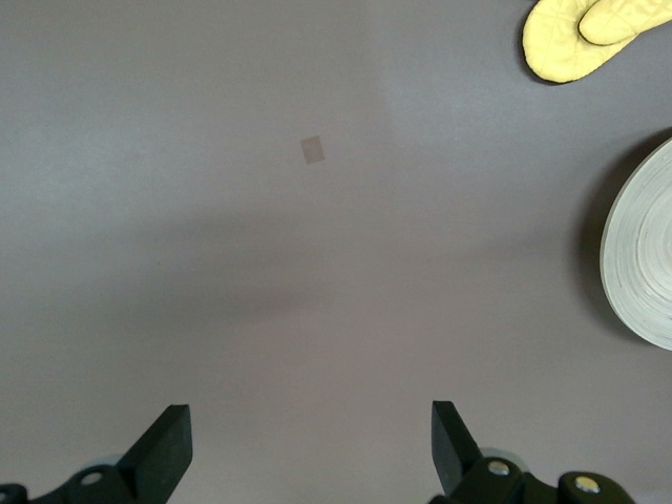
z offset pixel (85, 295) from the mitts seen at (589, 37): 106 mm
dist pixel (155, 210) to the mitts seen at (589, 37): 546 mm
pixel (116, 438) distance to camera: 602 mm
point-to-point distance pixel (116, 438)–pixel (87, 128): 443 mm
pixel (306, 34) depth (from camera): 468 mm
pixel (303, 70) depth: 478 mm
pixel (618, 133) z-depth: 490 mm
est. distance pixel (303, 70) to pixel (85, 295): 413 mm
